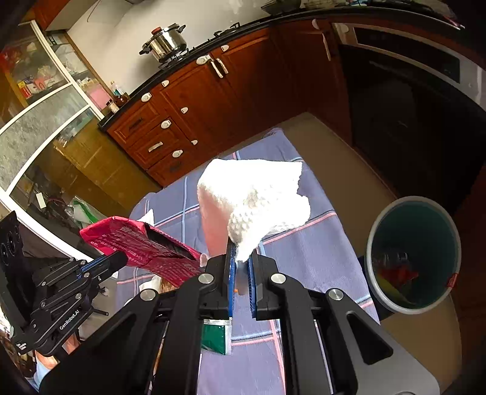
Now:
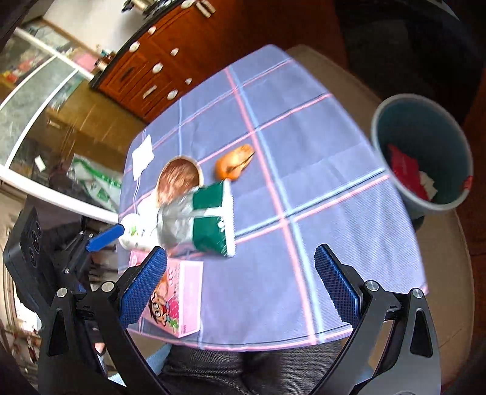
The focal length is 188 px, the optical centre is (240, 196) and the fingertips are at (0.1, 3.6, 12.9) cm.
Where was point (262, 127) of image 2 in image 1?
[265, 242]
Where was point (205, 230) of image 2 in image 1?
[209, 336]
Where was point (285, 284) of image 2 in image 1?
[273, 386]
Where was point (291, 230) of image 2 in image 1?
[281, 343]
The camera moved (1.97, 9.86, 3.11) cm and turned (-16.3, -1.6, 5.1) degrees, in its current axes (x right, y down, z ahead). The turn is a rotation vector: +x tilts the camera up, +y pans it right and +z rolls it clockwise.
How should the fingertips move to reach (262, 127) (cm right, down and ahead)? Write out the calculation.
Match in image 1: (265, 242)
Lens distortion: too large to triangulate
Depth by eye: about 29.7 cm
Right of the camera: about 3.7 cm
Down from the camera: about -11.5 cm
Offset = (right, down, depth) - fingertips = (3.7, -11.5, 29.7) - (0.1, 3.6, 12.9) = (3.6, -15.1, 16.8) cm
Between the fingers? no
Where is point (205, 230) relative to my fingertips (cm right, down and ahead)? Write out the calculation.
Match in image 1: (209, 336)
Lens distortion: too large to triangulate
Depth by eye: about 24.4 cm
Right of the camera: about -4.6 cm
Down from the camera: about 4.6 cm
Offset = (right, down, depth) - fingertips = (-4.6, 4.6, 24.4) - (0.1, 3.6, 12.9) = (-4.7, 1.0, 11.5) cm
Between the fingers? no
